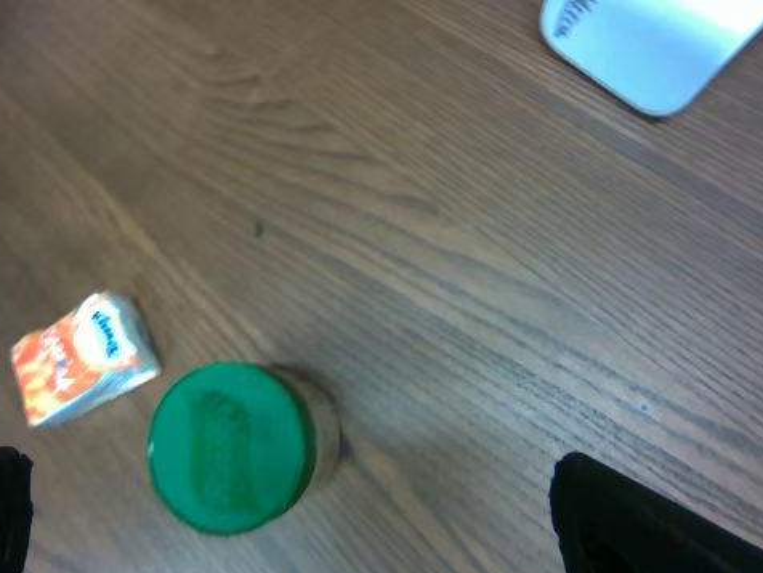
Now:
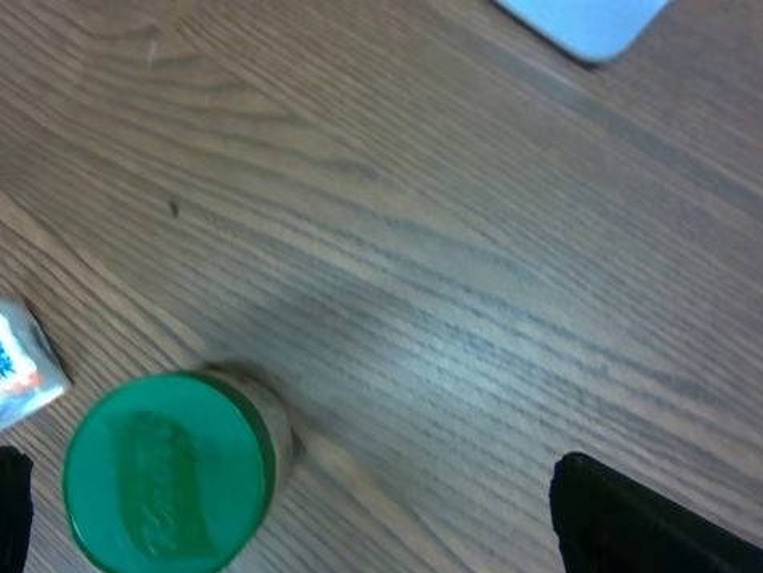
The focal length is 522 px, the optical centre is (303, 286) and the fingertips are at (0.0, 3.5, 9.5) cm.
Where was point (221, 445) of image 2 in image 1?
[272, 424]
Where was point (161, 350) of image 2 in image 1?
[236, 349]
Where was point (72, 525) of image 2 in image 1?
[154, 475]
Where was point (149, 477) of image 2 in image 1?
[214, 444]
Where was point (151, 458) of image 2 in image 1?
[216, 429]
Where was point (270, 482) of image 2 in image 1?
[309, 461]
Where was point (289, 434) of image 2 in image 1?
[337, 432]
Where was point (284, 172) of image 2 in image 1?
[355, 204]
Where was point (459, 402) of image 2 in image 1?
[496, 423]
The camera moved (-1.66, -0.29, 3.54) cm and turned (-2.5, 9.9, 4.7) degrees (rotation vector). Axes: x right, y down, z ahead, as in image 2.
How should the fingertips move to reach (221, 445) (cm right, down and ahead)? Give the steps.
Same point in image 1: (272, 424)
Lens distortion: small
Without the rotation = (272, 424) rotated by (2.5, -9.9, -4.7) degrees = (191, 409)
Parallax in y = 409 − 445 = -36 px
Pixels from centre = 409 − 286 = 123 px
Depth = (focal length × move down − pixels from centre × move ahead) ÷ parallax = (522 × (-0.29) − 123 × 3.54) ÷ (-36) = (-151.38 − 435.42) ÷ (-36) = -586.8 ÷ (-36) = 16.3 cm
Right of the camera = (x − centre x) × depth ÷ focal length = (221 − 303) × 16.3 ÷ 522 = -2.6 cm
Down from the camera = (y − centre y) × depth ÷ focal length = (445 − 286) × 16.3 ÷ 522 = 5.0 cm
From the fingertips = (right, down, depth) − fingertips = (-2.6, 5.0, 16.3) − (0.0, 3.5, 9.5) = (-2.6, 1.5, 6.8) cm
Between the fingers? no
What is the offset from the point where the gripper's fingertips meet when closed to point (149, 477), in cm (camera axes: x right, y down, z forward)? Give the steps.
Same point in image 1: (214, 444)
Lens distortion: small
Without the rotation = (214, 444) rotated by (2.5, -9.9, -4.7) degrees = (132, 436)
Parallax in y = 436 − 477 = -41 px
Pixels from centre = 436 − 286 = 150 px
Depth = (focal length × move down − pixels from centre × move ahead) ÷ parallax = (522 × (-0.29) − 150 × 3.54) ÷ (-41) = (-151.38 − 531) ÷ (-41) = -682.38 ÷ (-41) = 16.6 cm
Right of the camera = (x − centre x) × depth ÷ focal length = (149 − 303) × 16.6 ÷ 522 = -4.9 cm
Down from the camera = (y − centre y) × depth ÷ focal length = (477 − 286) × 16.6 ÷ 522 = 6.1 cm
From the fingertips = (right, down, depth) − fingertips = (-4.9, 6.1, 16.6) − (0.0, 3.5, 9.5) = (-4.9, 2.6, 7.1) cm
Between the fingers? no
